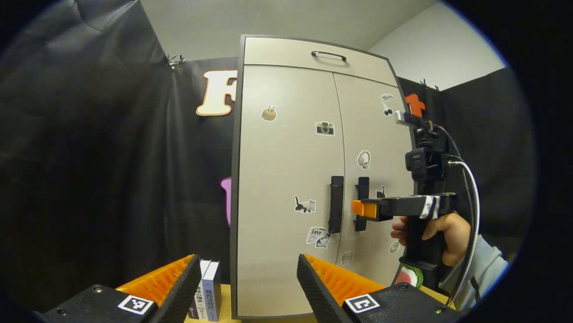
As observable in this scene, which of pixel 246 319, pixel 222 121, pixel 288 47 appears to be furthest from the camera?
pixel 222 121

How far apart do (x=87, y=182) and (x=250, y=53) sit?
638 millimetres

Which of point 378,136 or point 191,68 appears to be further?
point 191,68

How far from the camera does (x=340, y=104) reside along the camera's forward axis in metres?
0.495

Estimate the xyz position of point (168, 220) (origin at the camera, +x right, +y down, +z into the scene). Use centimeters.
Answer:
(-57.7, 33.3, 78.8)

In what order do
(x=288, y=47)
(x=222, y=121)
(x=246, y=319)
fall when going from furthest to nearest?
(x=222, y=121) → (x=288, y=47) → (x=246, y=319)

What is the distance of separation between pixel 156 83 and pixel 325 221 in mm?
964

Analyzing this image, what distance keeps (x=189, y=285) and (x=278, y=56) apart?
0.602 m

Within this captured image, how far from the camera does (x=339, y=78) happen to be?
51.4 cm

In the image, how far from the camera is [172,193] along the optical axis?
81.8cm

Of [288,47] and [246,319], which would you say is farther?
[288,47]

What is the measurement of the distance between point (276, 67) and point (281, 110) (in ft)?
0.520

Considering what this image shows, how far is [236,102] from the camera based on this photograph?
0.443 meters

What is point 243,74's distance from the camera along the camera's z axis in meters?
0.464

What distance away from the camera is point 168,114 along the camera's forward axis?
2.877ft

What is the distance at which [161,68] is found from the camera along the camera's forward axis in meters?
0.729

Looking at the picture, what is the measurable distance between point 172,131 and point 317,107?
77.1cm

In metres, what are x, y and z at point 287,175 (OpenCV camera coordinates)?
(0.002, 0.036, 0.436)

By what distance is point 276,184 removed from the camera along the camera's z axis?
42.9 centimetres

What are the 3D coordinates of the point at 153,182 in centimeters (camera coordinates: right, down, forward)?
(-60.3, 10.3, 72.7)

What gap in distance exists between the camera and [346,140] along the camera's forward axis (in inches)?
18.82

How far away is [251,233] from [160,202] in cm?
64.2
